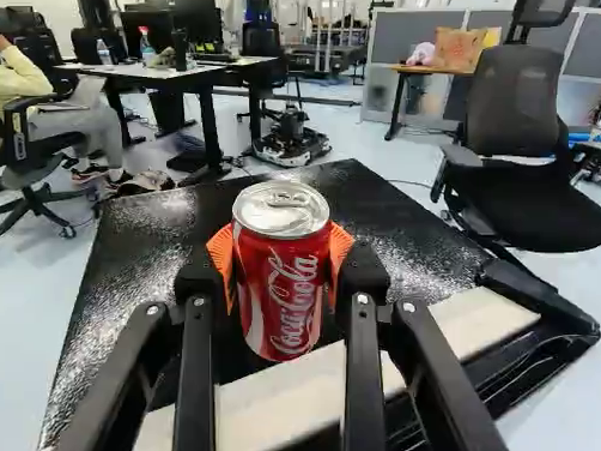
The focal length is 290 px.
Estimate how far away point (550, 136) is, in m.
1.201
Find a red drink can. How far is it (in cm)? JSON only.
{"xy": [283, 226], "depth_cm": 15.0}
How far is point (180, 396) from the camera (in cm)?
9.0
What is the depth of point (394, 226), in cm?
40.6
